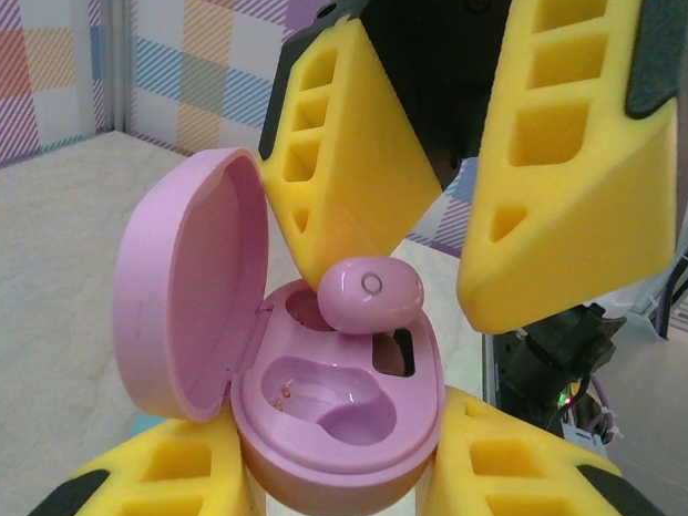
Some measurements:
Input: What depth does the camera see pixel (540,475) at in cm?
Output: 6.2
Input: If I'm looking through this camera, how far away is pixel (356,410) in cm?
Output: 7.8
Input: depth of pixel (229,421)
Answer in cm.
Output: 7.2
